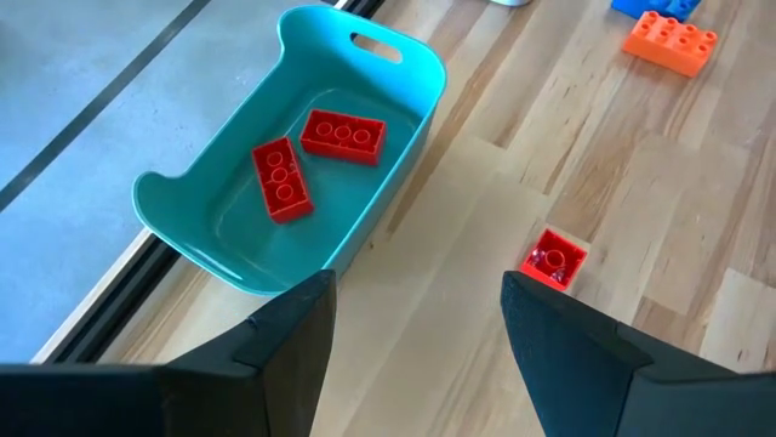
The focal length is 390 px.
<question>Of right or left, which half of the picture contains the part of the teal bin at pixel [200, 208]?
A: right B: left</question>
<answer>B</answer>
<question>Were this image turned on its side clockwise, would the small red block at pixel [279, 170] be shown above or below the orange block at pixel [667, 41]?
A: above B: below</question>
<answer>A</answer>
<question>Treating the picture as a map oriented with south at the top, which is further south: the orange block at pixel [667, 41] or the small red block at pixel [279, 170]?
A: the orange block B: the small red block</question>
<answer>A</answer>
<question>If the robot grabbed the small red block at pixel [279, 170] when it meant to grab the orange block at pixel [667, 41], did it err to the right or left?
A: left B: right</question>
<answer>A</answer>
